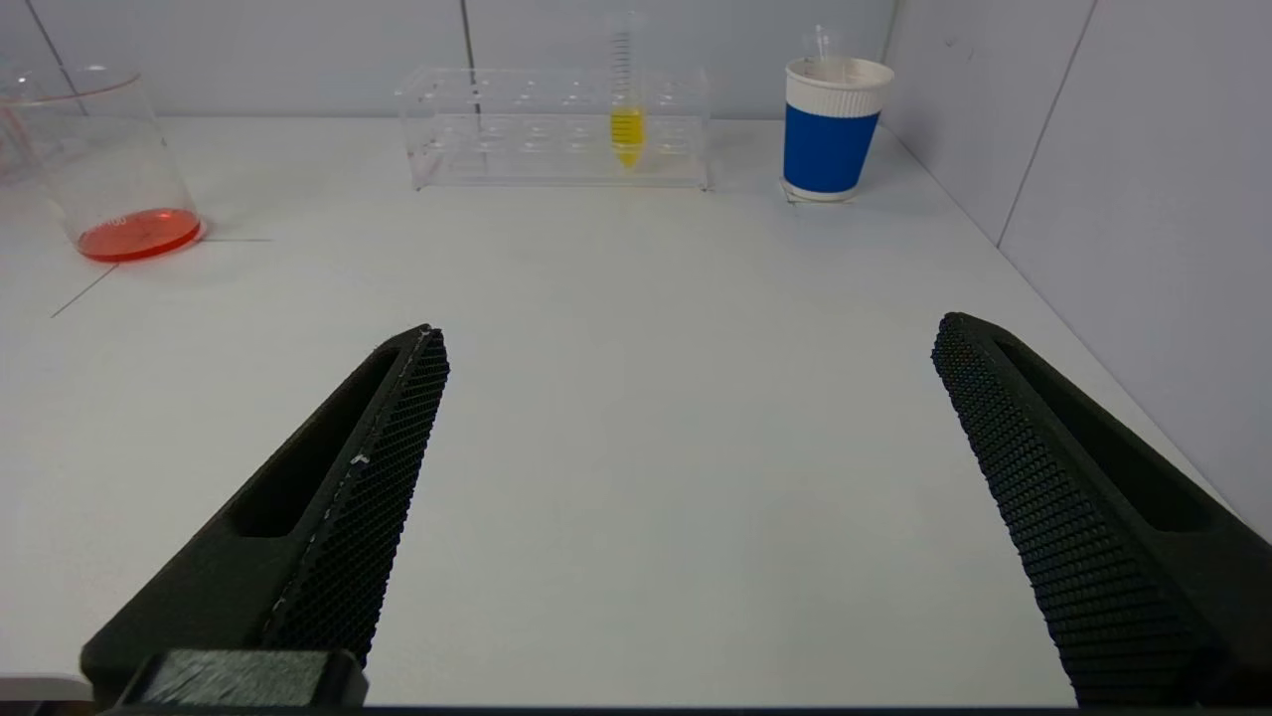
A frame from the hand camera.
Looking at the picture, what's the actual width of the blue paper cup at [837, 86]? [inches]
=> Around 2.4 in, I'd say.
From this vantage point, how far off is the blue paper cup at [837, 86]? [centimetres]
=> Depth: 44.1 cm.
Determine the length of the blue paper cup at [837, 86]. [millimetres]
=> Somewhere around 110 mm.
